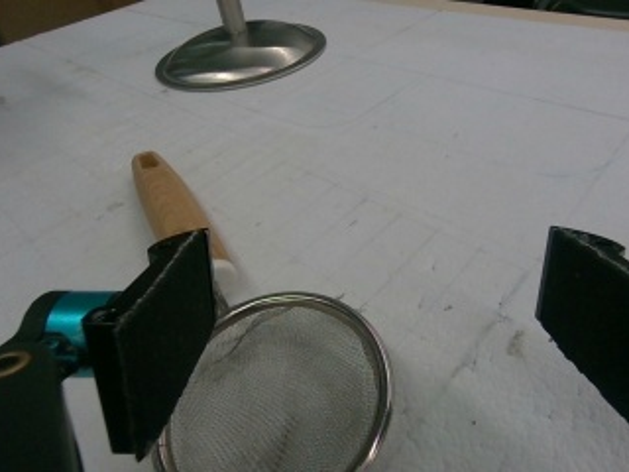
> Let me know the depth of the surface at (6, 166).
28.1 cm
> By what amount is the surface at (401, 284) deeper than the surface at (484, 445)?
4.6 cm
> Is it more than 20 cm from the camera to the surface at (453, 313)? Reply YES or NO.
NO
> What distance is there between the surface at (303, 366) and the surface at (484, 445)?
6.0 cm
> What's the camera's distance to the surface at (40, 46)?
48.0 cm
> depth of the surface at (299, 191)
21.7 cm
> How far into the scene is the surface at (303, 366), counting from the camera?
14.4 cm
